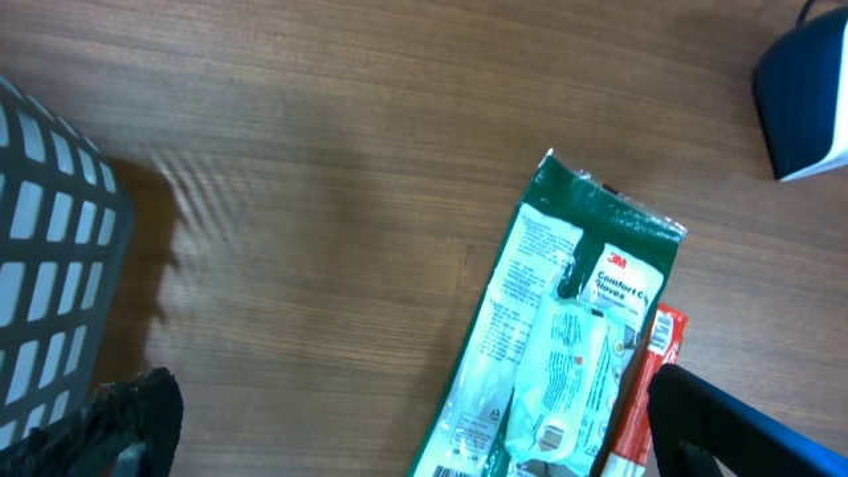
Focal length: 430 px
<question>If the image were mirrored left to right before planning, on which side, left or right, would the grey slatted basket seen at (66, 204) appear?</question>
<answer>Right.</answer>
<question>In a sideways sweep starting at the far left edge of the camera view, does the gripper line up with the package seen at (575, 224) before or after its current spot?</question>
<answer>After.</answer>
